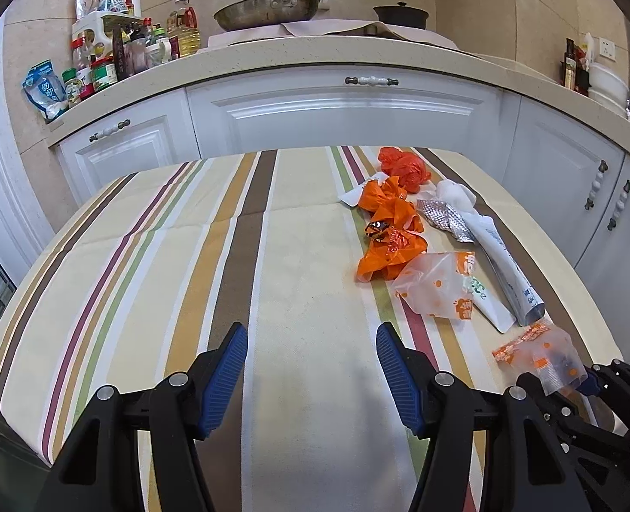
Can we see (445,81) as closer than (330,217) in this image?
No

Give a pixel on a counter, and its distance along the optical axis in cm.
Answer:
(312, 56), 41.2 cm

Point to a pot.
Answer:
[400, 14]

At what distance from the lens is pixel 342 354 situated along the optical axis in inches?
6.46

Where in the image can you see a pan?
(264,12)

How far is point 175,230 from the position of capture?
281 millimetres

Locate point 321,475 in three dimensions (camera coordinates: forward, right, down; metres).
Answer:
(0.107, 0.004, 0.118)

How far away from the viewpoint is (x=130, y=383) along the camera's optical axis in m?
0.144

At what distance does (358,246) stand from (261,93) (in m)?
0.419

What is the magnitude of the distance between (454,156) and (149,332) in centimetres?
52.8

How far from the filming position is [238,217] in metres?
0.290

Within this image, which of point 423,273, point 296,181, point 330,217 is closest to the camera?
point 423,273

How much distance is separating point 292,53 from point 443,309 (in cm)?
50.7

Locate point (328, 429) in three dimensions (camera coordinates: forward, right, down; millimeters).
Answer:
(127, 8, 98)

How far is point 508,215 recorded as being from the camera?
0.907 feet

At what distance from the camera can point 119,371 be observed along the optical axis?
0.150 meters

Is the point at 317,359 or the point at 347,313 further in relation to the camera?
the point at 347,313

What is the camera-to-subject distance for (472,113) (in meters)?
0.537

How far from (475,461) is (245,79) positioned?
62.7cm

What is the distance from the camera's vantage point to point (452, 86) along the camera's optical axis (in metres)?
0.485
